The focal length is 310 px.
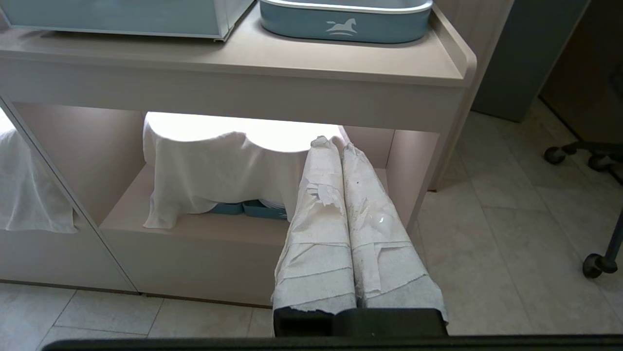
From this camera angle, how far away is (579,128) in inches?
74.72

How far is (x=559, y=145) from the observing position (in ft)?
5.98

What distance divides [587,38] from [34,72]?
8.258 feet

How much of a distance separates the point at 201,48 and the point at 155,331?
976 millimetres

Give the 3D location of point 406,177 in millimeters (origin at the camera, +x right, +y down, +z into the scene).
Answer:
(232, 5, 787)

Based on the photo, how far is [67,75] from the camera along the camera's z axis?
54.6 centimetres

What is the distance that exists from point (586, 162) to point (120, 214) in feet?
7.33

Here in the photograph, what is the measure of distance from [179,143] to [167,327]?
2.278ft

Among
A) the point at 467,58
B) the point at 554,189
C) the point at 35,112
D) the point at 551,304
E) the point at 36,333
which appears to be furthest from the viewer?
the point at 554,189

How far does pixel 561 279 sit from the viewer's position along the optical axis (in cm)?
126.4

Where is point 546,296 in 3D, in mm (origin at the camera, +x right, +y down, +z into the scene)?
(905, 466, 1213)

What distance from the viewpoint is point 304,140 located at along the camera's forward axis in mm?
762

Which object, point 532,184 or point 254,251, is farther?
point 532,184

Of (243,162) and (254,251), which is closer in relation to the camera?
(243,162)

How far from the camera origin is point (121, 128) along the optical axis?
3.072 feet

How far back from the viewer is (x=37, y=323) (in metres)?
1.07

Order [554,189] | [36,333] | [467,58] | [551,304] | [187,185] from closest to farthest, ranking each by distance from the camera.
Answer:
[467,58], [187,185], [36,333], [551,304], [554,189]

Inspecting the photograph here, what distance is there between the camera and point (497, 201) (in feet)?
4.98

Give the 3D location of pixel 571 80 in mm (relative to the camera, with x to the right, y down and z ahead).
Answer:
(1606, -590, 1953)

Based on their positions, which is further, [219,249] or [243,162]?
[219,249]

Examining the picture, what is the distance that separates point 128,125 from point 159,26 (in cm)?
54.2

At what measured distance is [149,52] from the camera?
1.733 ft

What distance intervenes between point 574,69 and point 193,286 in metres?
2.41
